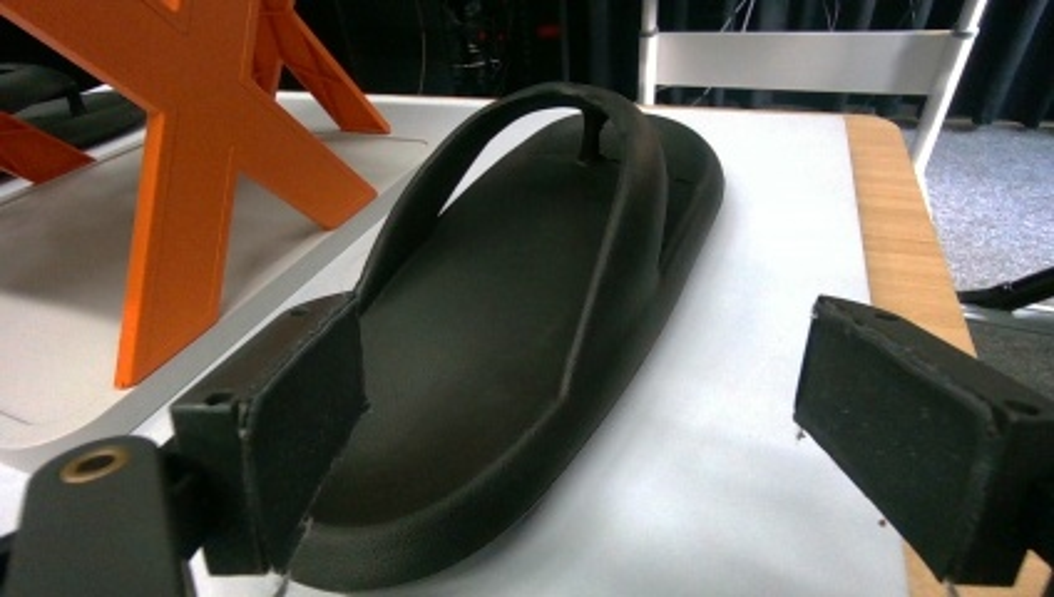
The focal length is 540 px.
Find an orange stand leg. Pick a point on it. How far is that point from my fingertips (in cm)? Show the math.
Where the fingertips would meet: at (568, 329), depth ≈ 11.2 cm
Orange stand leg: at (38, 157), depth ≈ 33.8 cm
Forward = object depth − fingertip depth = 33.8 − 11.2 = 22.6 cm
Right of the fingertips ≈ -31.5 cm
Down from the fingertips ≈ -9.5 cm
Straight-line distance = √(forward² + right² + down²) = √(22.6² + (-31.5)² + (-9.5)²) = 39.9 cm
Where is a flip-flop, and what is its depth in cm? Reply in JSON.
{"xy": [520, 282], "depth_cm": 20.3}
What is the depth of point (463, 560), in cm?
13.6
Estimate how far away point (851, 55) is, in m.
1.28
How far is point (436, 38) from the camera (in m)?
1.28
